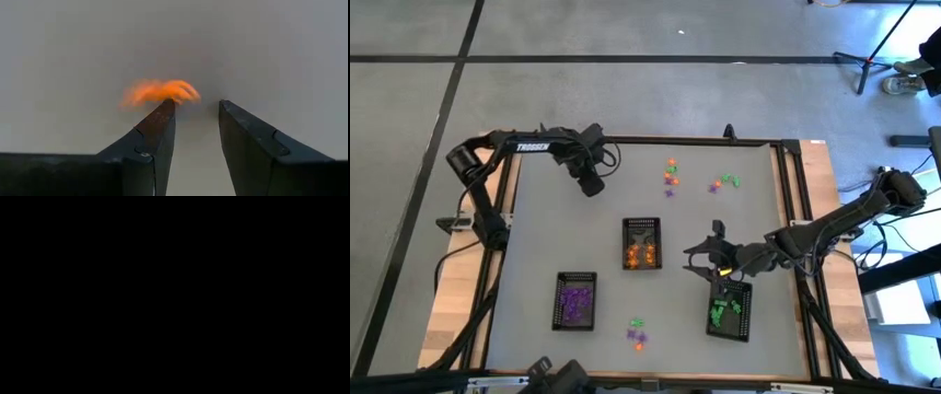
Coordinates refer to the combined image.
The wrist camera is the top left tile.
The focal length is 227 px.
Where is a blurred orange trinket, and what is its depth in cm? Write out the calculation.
Location: (159, 91)
Edge pixels: (125, 93), (197, 90)
Span in pixels = √((197 - 125)² + (93 - 90)²) = 72 px
Actual span ≈ 3.7 cm
Distance from the camera = focal length · actual span / span in pixels = 227 · 3.7 / 72 = 11.7 cm
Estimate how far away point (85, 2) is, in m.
0.108
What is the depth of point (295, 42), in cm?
10.7
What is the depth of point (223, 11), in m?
0.106
